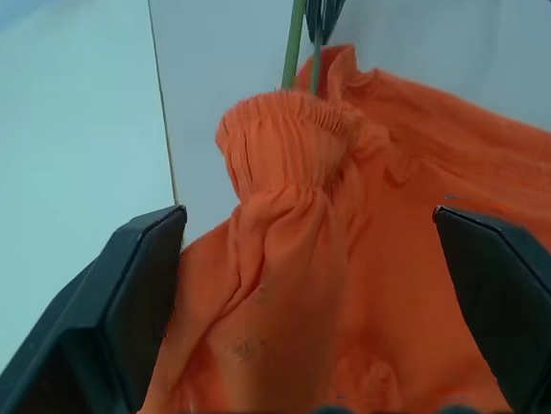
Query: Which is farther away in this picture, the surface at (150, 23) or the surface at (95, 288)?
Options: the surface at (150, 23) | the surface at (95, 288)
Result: the surface at (150, 23)
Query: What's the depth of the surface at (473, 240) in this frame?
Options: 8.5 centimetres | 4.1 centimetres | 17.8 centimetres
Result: 8.5 centimetres
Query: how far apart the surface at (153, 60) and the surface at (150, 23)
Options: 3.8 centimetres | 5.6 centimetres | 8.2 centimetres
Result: 8.2 centimetres
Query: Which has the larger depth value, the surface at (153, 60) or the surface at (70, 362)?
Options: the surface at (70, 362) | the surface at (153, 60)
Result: the surface at (153, 60)
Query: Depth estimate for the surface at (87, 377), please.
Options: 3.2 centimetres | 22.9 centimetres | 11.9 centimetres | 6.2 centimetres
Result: 6.2 centimetres
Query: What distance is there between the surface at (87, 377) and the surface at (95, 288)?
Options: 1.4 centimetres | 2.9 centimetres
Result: 1.4 centimetres
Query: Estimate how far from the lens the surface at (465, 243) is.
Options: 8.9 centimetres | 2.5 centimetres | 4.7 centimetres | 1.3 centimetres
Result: 8.9 centimetres
